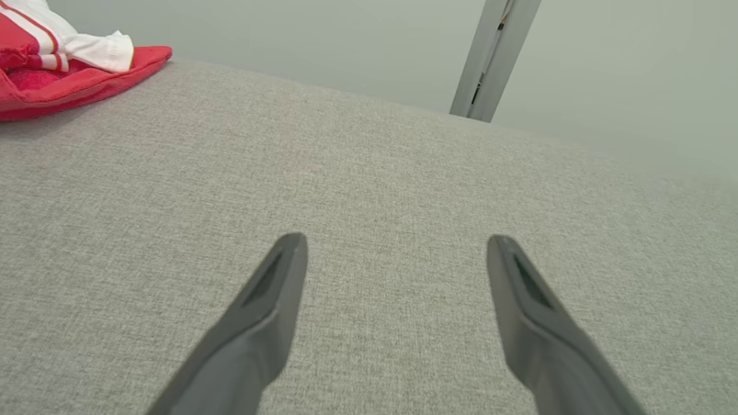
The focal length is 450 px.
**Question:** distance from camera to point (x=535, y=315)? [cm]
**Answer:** 7.7 cm

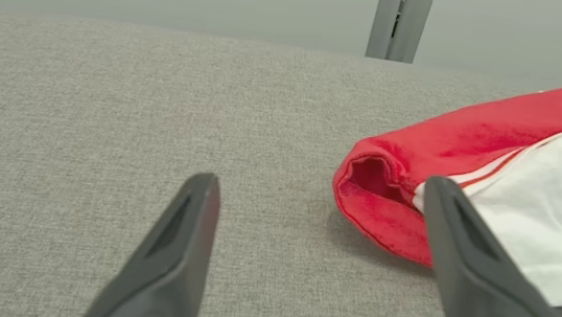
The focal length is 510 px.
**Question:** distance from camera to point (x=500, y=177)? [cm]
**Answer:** 22.6 cm

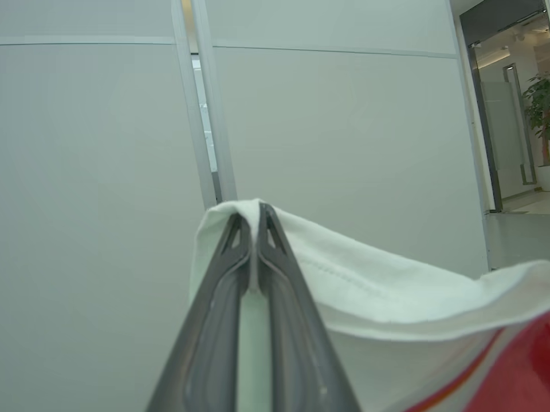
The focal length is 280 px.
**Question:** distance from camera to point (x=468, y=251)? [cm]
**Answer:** 103.9 cm

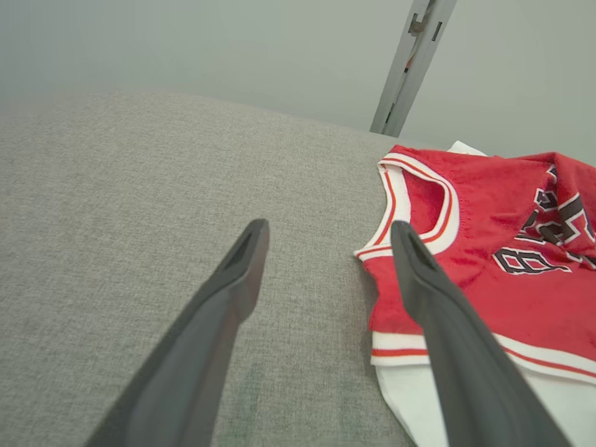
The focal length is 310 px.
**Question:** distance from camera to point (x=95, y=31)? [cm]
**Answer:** 58.9 cm

